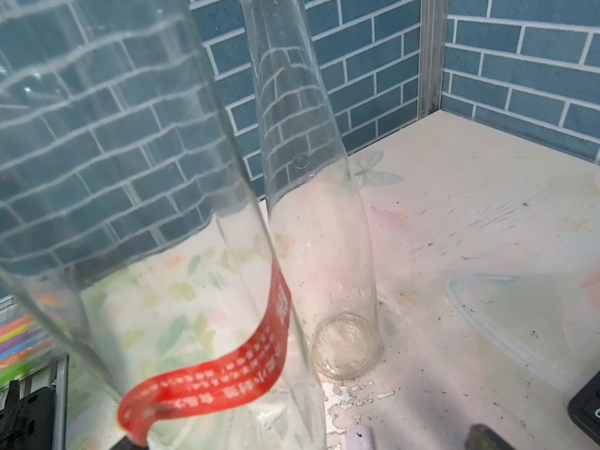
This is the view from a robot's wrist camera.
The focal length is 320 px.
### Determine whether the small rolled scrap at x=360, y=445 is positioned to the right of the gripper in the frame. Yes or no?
Yes

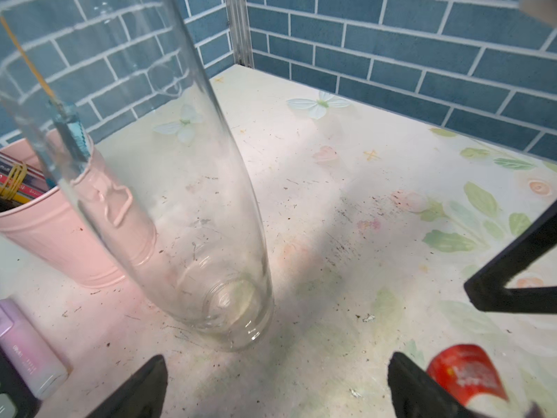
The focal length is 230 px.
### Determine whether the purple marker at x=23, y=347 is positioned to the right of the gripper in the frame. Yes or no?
No

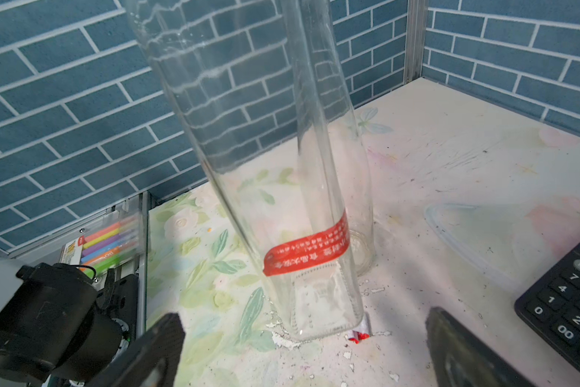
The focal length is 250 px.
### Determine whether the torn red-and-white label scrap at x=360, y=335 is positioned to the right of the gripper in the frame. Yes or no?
Yes

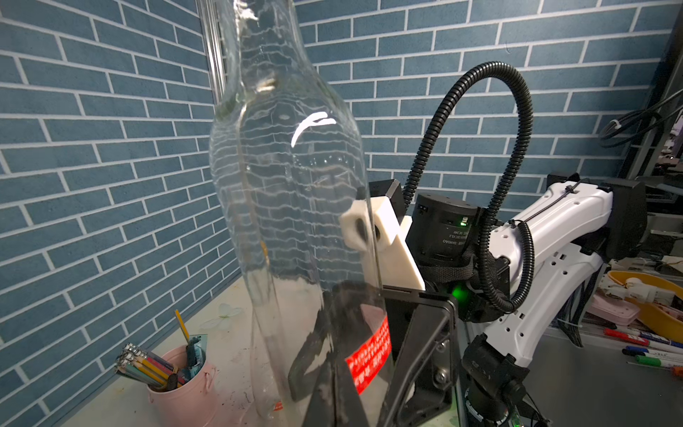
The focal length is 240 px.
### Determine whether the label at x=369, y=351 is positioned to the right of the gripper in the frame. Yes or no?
Yes

